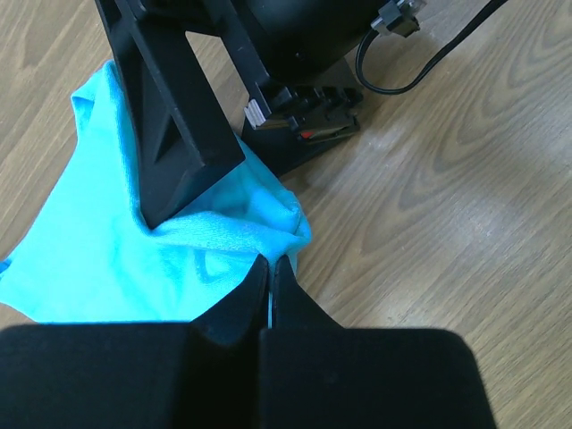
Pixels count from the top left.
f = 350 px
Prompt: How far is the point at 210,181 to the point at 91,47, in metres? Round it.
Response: 0.20 m

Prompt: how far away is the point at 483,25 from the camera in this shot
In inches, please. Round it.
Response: 8 in

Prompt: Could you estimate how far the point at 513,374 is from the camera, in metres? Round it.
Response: 0.20 m

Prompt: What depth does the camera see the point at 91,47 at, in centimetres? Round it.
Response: 25 cm

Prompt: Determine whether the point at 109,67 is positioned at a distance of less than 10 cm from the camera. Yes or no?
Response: no

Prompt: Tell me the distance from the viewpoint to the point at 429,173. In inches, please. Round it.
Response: 8 in

